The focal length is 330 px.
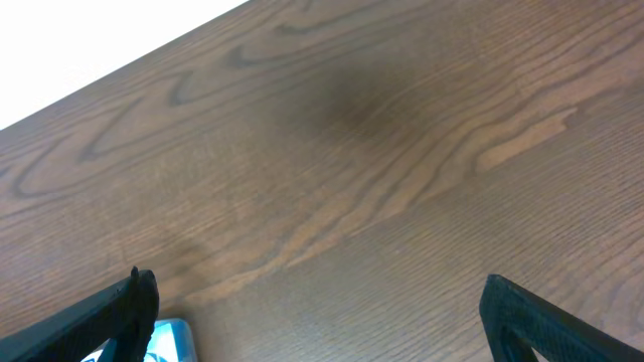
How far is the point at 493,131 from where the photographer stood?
0.342m

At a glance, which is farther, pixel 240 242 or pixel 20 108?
pixel 20 108

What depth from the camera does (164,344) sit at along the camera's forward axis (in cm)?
31.0

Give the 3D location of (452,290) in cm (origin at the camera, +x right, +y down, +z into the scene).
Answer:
(12.6, 10.5, 30.8)

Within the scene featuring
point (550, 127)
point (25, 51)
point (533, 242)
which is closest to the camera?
point (533, 242)

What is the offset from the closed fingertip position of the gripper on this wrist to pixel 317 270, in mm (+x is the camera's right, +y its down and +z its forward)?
(-1, 58, 239)

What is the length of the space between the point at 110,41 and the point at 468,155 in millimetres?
443

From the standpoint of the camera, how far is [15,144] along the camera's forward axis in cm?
44.7

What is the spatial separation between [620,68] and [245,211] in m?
0.426

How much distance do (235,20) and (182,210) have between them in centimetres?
26.5

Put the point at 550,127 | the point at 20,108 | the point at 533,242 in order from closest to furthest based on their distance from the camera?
the point at 533,242
the point at 550,127
the point at 20,108

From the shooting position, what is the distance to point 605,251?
295 millimetres

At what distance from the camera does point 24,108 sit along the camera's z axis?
43.4cm

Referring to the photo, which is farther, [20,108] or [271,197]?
[20,108]

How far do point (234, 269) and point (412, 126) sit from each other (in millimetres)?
248

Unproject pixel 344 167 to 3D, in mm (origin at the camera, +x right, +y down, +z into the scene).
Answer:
(28, -13, 359)

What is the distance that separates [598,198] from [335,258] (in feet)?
0.848

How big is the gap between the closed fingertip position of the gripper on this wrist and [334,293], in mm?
243

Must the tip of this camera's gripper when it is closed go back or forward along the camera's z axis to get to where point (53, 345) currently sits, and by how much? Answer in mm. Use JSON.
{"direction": "back", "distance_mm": 36}

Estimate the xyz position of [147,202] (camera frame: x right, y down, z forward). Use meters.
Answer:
(-0.205, 0.027, 0.389)

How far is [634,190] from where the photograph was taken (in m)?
0.305

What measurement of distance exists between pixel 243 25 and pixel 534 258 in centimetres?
43.6

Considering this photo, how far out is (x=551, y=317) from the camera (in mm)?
69

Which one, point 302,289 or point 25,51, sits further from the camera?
point 25,51

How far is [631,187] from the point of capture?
0.306 m

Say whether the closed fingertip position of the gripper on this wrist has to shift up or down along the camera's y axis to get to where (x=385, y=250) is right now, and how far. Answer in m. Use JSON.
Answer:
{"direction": "down", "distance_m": 0.037}

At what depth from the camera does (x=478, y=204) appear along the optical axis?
0.325 meters
